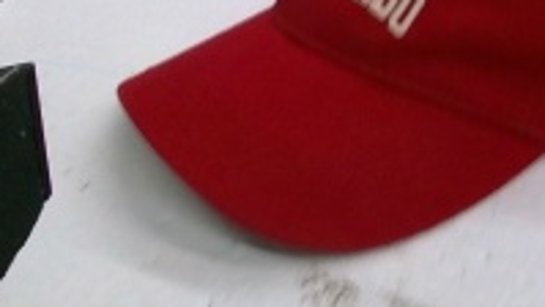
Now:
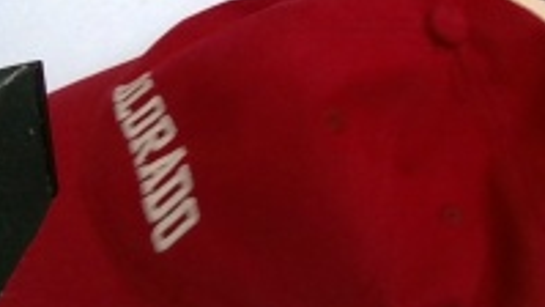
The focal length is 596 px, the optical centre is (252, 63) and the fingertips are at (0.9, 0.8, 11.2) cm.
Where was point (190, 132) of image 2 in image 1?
out of view
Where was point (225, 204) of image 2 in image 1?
out of view
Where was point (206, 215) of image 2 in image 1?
out of view
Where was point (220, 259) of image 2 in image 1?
[457, 20]
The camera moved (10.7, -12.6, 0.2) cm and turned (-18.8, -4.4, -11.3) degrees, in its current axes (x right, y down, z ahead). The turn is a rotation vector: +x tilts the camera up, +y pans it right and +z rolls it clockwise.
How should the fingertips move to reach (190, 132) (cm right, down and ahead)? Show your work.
Same point in image 1: out of view, so can't triangulate
Estimated depth ~ 20.0 cm
Right of the camera = (x - centre x) * depth / focal length = (190 - 252) * 20.0 / 596 = -2.1 cm
Down from the camera = (y - centre y) * depth / focal length = (132 - 63) * 20.0 / 596 = 2.3 cm
Offset = (right, down, depth) - fingertips = (-2.1, 2.3, 20.0) - (0.9, 0.8, 11.2) = (-3.0, 1.5, 8.8) cm
Between the fingers? no
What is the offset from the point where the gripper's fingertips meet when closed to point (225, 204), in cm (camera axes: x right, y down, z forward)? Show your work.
Same point in image 1: out of view, so can't triangulate
Estimated depth ~ 19.0 cm
Right of the camera = (x - centre x) * depth / focal length = (225 - 252) * 19.0 / 596 = -0.9 cm
Down from the camera = (y - centre y) * depth / focal length = (204 - 63) * 19.0 / 596 = 4.5 cm
Offset = (right, down, depth) - fingertips = (-0.9, 4.5, 19.0) - (0.9, 0.8, 11.2) = (-1.8, 3.7, 7.8) cm
Between the fingers? no
